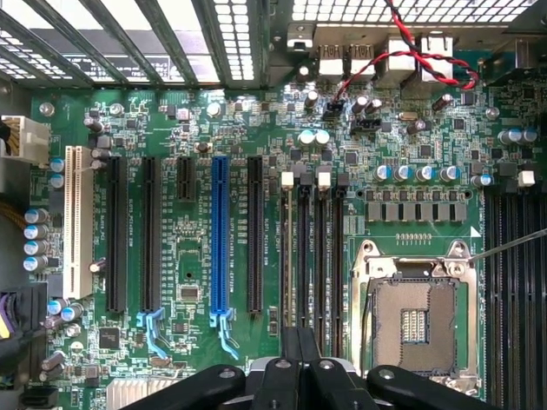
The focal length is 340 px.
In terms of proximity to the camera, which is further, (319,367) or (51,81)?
(51,81)

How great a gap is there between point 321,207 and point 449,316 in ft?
0.335

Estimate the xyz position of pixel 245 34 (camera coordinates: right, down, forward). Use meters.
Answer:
(-0.012, -0.073, 0.147)

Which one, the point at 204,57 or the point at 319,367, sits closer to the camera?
the point at 319,367

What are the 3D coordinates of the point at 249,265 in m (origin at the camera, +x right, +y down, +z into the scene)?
(-0.014, 0.036, 0.203)

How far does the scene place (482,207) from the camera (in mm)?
209

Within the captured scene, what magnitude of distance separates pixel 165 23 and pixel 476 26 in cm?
15.4

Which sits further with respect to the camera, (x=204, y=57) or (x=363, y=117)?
(x=363, y=117)

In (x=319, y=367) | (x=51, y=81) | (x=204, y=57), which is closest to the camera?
(x=319, y=367)

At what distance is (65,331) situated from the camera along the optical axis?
7.93 inches

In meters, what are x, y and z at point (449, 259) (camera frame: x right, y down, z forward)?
(0.106, 0.033, 0.205)

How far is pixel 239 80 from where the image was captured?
19.8 centimetres

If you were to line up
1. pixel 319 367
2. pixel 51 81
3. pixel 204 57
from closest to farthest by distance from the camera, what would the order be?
pixel 319 367 → pixel 204 57 → pixel 51 81

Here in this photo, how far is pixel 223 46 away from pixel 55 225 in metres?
0.145

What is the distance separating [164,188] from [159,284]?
0.189 feet

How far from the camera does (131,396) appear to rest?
194 millimetres

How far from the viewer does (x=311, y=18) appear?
0.558ft

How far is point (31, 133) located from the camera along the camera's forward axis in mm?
188

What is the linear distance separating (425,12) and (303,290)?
6.28 inches

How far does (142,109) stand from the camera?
207 mm

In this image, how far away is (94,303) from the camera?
0.664 ft

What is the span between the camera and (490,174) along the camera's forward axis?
0.210 metres

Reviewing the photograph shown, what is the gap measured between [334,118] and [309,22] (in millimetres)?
57
